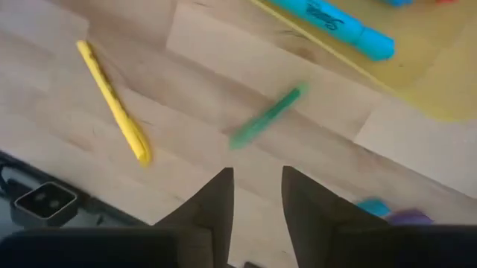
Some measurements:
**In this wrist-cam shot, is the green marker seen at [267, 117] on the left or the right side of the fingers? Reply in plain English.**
Compared with the jaws, the green marker seen at [267, 117] is off to the right.

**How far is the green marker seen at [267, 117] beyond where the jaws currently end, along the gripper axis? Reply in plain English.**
Measured along the approach axis, the fingertips are short of the green marker seen at [267, 117] by 0.119 m.

